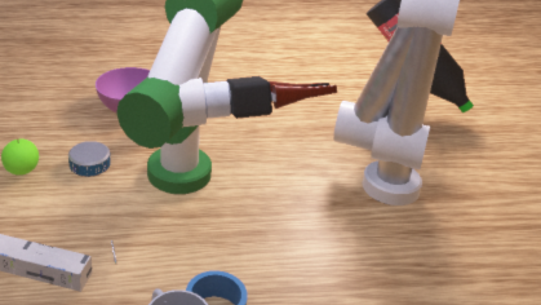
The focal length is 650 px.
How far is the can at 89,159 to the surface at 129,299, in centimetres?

34.7 centimetres

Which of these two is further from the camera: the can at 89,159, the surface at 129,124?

The can at 89,159

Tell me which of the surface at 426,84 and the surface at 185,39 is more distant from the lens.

The surface at 426,84

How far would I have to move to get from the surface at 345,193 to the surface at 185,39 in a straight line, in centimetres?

48.3 centimetres

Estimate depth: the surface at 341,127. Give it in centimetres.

128.1 centimetres

